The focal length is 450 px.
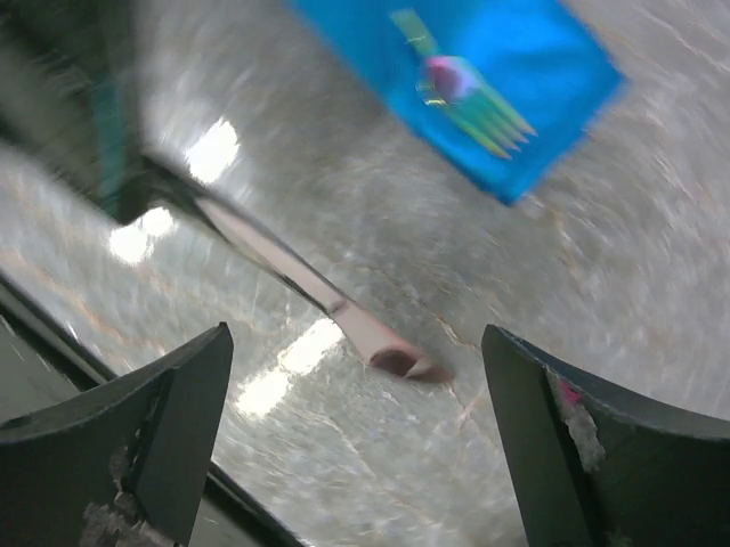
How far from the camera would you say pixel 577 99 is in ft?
0.704

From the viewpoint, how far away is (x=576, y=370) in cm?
10.4

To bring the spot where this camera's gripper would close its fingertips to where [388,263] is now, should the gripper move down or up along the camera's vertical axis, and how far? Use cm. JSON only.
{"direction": "up", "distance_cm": 2.7}

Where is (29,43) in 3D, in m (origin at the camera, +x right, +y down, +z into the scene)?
(-0.073, -0.050, 0.097)

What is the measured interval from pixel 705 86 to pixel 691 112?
0.014 metres

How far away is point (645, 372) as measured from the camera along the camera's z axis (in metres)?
0.269

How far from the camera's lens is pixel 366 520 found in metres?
0.289

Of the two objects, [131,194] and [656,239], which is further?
[656,239]

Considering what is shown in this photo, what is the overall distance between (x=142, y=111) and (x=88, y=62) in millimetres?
152

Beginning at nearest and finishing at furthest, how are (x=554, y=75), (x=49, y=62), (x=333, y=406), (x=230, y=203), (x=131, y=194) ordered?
(x=49, y=62) < (x=131, y=194) < (x=554, y=75) < (x=230, y=203) < (x=333, y=406)

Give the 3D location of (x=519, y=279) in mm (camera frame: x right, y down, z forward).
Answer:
(90, 3, 257)

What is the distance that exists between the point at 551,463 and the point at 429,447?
19.2cm

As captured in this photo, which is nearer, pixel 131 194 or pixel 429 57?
pixel 131 194

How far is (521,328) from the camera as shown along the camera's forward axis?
0.863 ft

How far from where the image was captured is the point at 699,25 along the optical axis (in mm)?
230

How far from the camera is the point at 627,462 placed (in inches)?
2.75

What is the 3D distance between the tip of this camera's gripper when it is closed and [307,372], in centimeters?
12.9

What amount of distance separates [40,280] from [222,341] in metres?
0.185

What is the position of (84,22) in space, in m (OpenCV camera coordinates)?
(-0.063, -0.057, 0.100)

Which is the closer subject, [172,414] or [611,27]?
[172,414]

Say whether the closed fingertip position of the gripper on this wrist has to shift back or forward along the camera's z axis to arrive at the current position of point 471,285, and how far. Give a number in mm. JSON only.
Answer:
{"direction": "forward", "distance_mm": 109}

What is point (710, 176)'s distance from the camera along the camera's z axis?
0.805 feet

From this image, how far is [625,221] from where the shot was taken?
250 millimetres

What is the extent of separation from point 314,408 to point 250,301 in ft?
0.252

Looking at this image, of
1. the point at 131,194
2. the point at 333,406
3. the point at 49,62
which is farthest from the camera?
the point at 333,406

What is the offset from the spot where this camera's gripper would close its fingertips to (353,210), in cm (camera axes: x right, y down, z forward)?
(-0.4, -5.7, 10.0)

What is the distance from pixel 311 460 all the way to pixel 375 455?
40 millimetres
